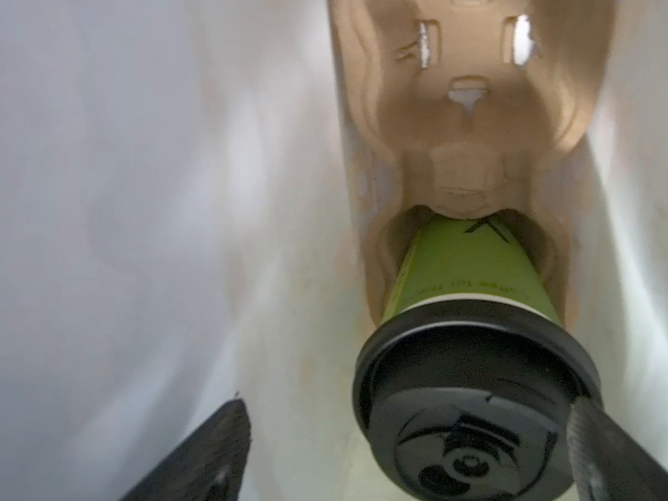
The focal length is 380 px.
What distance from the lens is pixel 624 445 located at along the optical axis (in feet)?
0.225

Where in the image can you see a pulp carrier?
(469, 57)

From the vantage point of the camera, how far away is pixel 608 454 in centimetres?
7.0

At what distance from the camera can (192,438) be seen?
0.314 ft

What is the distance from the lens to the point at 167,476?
8.7 centimetres

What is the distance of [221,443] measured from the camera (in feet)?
0.328

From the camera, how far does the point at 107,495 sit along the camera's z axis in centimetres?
12.0

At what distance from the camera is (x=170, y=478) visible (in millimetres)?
87

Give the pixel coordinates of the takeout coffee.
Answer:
(469, 279)

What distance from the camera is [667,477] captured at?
60mm
